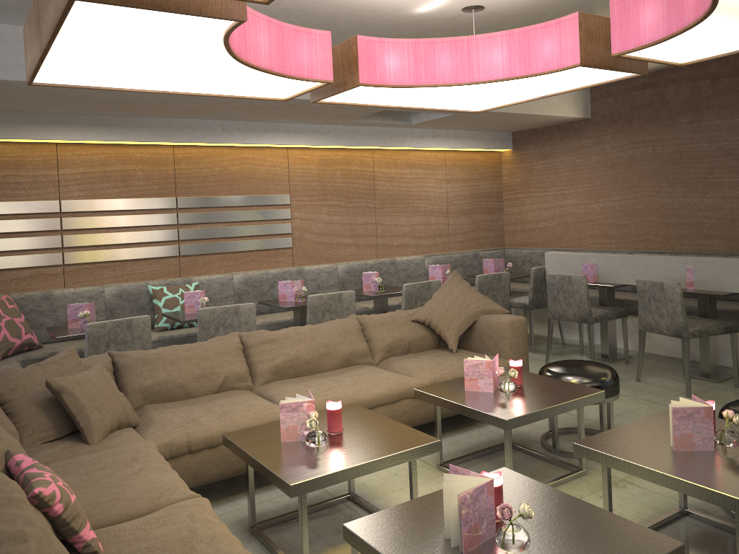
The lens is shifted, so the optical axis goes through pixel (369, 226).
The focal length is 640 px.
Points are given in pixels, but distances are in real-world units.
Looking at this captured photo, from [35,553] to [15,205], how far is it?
4042 millimetres

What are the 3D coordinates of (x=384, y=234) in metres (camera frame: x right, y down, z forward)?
(0.15, 0.08, 6.63)

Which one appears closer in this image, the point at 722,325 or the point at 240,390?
the point at 240,390

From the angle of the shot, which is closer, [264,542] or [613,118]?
[264,542]

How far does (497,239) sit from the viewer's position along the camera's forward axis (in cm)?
751

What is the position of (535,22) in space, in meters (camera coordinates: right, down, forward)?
(1.08, -1.32, 4.13)

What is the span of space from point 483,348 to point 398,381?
82 centimetres

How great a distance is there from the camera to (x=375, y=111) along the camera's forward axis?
17.7 feet

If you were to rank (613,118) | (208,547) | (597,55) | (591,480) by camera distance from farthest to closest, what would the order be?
(613,118) > (591,480) > (597,55) > (208,547)

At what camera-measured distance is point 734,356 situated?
4.38 metres

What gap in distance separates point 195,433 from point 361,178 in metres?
3.95

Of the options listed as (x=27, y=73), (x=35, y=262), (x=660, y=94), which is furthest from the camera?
(x=660, y=94)

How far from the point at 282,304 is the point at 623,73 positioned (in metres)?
2.99

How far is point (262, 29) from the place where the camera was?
2.50m

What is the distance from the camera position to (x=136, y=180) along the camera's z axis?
5.28 m

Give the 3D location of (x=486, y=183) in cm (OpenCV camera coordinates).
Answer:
(135, -50, 742)

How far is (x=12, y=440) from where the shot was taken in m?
2.20

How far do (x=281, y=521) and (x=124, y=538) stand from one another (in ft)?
3.33

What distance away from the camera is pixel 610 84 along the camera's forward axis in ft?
20.6

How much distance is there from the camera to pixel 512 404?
2.92m

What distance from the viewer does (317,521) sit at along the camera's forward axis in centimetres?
275

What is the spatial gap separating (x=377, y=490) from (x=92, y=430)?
1319 mm

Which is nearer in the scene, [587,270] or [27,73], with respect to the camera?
[27,73]
